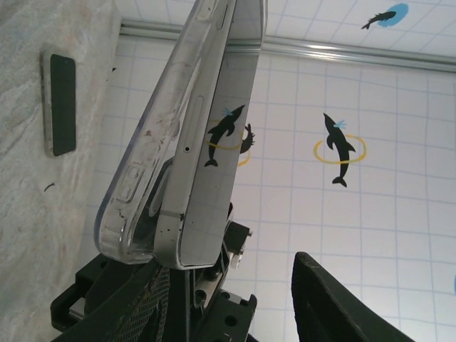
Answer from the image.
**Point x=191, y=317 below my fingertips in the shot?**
yes

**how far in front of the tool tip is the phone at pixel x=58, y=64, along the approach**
~0.346 m

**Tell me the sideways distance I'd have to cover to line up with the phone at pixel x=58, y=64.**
left 0.242 m

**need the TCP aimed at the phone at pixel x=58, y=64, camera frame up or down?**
up

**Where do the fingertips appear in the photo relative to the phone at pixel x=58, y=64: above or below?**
below

